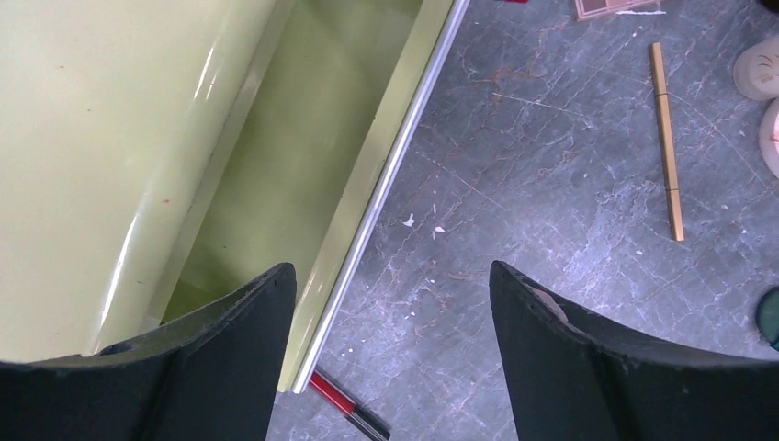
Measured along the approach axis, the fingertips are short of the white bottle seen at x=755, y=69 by 0.182 meters.
